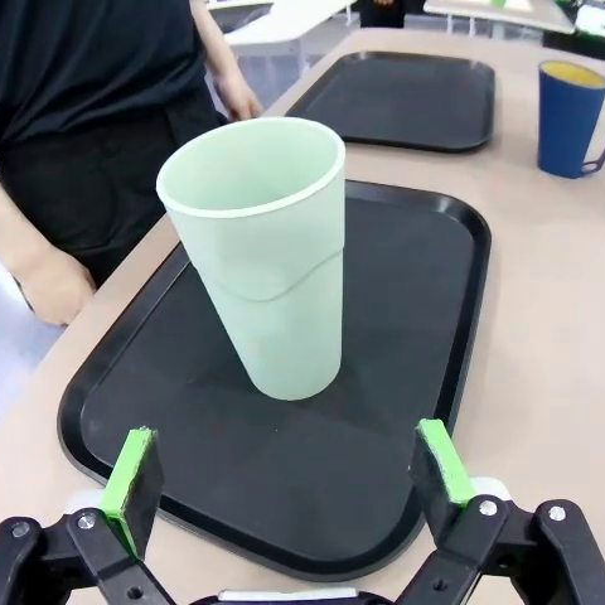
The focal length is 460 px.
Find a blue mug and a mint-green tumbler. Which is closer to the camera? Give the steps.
Blue mug: pixel (574, 88), depth ~ 34.0 cm
Mint-green tumbler: pixel (277, 230), depth ~ 18.1 cm
Compare the depths: 18.1 < 34.0
Answer: mint-green tumbler
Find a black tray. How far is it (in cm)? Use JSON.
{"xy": [415, 101], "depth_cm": 56.9}
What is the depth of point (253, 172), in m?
0.237
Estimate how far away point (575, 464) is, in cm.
23.5
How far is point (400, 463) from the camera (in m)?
0.258
